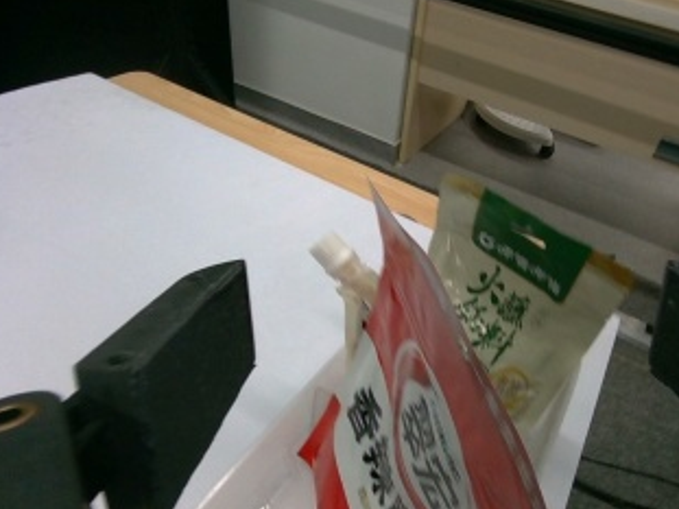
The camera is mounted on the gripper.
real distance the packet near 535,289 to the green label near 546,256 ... 2.8 centimeters
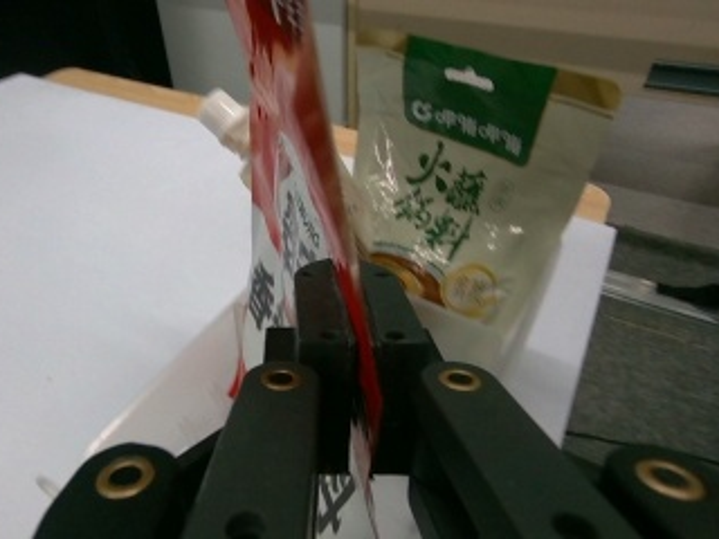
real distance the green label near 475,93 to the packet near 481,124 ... 1.6 centimeters
